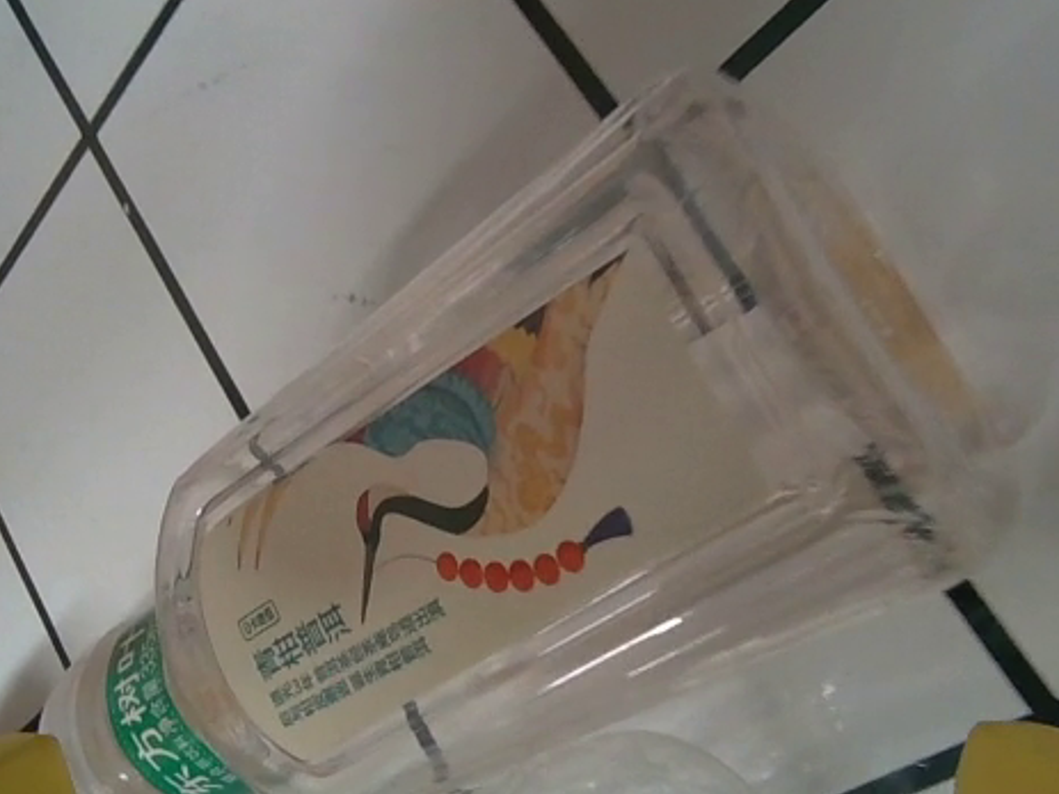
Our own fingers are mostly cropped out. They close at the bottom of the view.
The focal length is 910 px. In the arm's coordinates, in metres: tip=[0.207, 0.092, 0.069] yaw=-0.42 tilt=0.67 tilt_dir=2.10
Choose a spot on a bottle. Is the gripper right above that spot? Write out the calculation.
Bottle: pixel (666, 387)
Where the gripper would land: (548, 748)
Error right in the image ≈ 0.016 m
Error up in the image ≈ 0.040 m
Image right, in the arm's axes = (cos(yaw), sin(yaw)) = (cos(-0.42), sin(-0.42)) = (0.913, -0.408)
Image up, in the arm's axes = (-sin(yaw), cos(yaw)) = (0.408, 0.913)
Move = error right × image right + error up × image up = 0.016 × (0.913, -0.408) + 0.040 × (0.408, 0.913) = (0.031, 0.030) m
New position = tip + move = (0.207, 0.092) + (0.031, 0.030) = (0.238, 0.122) m
Distance to move = √(0.031² + 0.030²) = 0.043 m
Lined up (within 0.02 m)? 0.043 ≥ 0.02, so no
